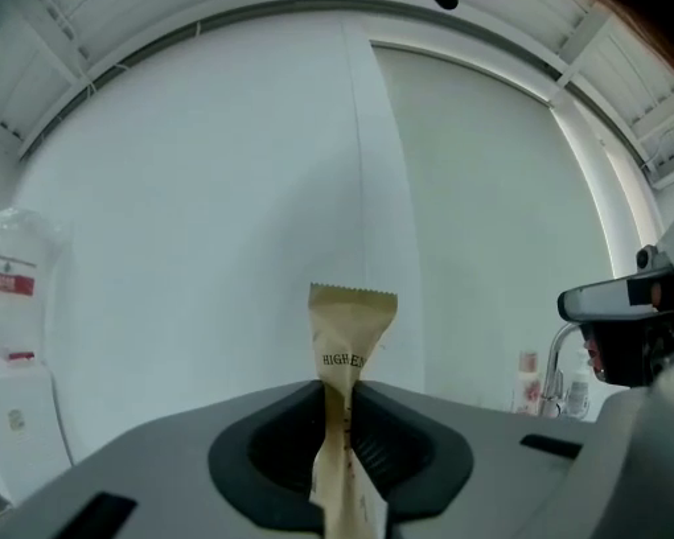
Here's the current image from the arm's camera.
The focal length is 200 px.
Point to the tan paper wrapper. Not visible? Then just say 'not visible'.
(348, 345)
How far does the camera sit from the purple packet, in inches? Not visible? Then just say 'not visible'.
not visible
